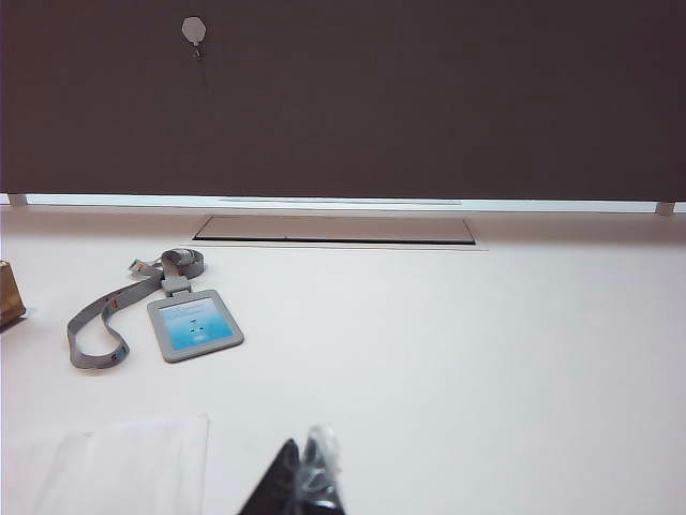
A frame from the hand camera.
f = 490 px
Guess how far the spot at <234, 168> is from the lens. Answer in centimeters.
approximately 72 centimeters
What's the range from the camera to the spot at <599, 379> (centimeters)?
approximately 39 centimeters
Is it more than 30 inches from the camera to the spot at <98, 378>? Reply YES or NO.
NO
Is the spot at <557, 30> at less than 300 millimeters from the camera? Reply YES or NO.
NO
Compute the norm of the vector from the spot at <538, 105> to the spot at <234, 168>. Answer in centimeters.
approximately 44 centimeters
